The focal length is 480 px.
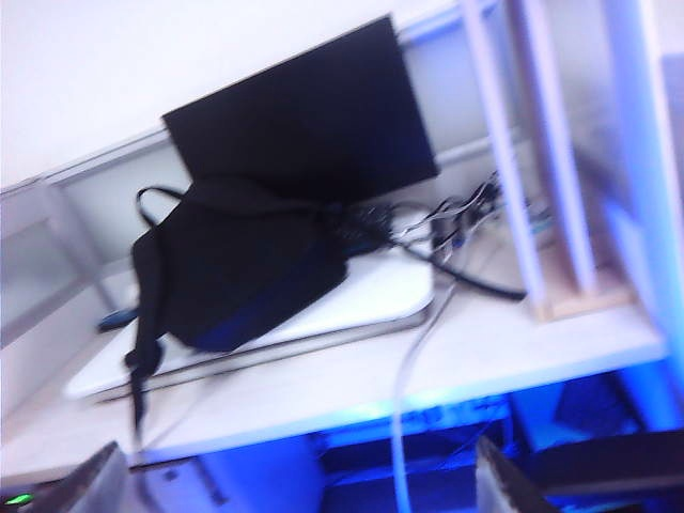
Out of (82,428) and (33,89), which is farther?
(33,89)

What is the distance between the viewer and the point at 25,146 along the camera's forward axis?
1299 mm

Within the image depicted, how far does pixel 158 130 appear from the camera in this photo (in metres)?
1.200

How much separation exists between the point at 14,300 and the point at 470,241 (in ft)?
3.374

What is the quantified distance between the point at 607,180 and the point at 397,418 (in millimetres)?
416

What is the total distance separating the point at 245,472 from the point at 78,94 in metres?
0.999

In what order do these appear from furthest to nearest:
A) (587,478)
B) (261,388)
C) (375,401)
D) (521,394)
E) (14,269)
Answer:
1. (14,269)
2. (521,394)
3. (261,388)
4. (375,401)
5. (587,478)

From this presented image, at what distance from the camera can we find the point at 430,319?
2.578 ft

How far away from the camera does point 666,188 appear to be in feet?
1.571

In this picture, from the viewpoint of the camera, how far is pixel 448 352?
0.700m

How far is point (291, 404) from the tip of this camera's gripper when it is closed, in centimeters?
65.5

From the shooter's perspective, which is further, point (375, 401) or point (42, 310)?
point (42, 310)

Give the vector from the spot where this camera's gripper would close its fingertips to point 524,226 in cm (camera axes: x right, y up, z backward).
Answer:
(23.4, 7.4, -52.8)

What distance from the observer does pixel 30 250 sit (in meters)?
1.184

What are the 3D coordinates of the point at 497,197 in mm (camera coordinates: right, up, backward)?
(322, 125, -1051)

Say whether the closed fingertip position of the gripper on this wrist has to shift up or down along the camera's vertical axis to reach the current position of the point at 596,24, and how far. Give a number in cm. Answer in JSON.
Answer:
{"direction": "up", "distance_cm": 27.4}

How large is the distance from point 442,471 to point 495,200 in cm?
88.8

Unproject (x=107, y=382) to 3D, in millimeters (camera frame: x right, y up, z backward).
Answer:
(-439, -232, -891)

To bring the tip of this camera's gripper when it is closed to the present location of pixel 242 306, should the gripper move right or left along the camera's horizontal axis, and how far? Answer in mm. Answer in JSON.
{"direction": "left", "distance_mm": 157}

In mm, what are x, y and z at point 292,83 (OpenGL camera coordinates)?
(-114, 348, -990)

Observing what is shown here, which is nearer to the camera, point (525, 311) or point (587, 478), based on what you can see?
point (587, 478)

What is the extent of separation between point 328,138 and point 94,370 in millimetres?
658

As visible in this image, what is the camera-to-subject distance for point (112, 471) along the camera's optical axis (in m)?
0.087

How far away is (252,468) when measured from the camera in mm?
1097

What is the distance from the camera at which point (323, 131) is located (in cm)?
101.5

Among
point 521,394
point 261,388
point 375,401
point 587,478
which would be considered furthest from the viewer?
point 521,394

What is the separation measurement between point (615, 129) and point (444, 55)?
58.4 centimetres
